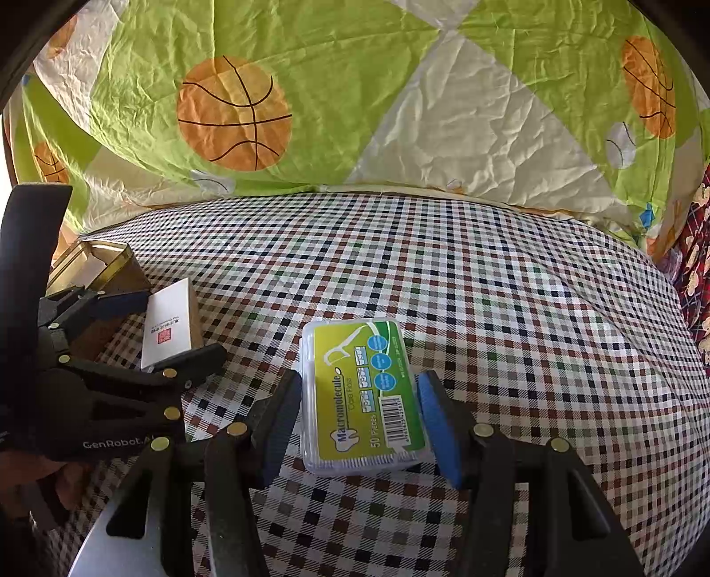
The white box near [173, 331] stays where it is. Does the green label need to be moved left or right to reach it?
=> left
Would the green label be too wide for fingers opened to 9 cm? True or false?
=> false
